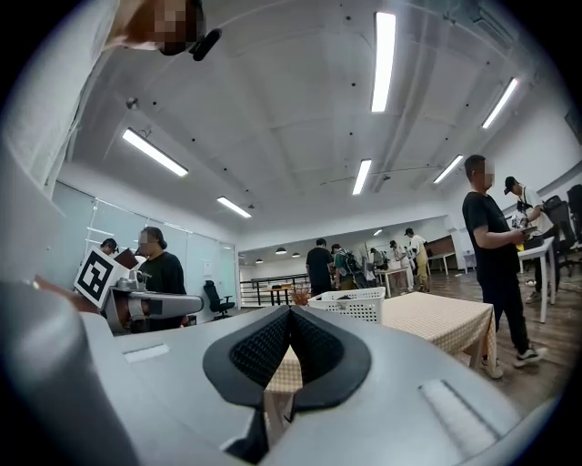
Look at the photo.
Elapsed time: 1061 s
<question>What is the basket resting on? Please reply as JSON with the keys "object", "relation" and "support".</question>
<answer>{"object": "basket", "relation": "on", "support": "table with a checkered cloth"}</answer>
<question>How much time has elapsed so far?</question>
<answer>The elapsed time is 1061 seconds.</answer>
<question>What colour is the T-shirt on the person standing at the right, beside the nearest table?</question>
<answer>Black</answer>
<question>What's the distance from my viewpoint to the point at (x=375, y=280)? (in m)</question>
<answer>3.25 meters</answer>
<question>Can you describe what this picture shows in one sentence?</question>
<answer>A wide-angle view past a gripper's dark jaws shows a bright indoor room with long ceiling lights, where several people stand around tables and equipment.</answer>
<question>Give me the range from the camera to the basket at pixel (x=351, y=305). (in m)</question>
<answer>0.50 meters</answer>
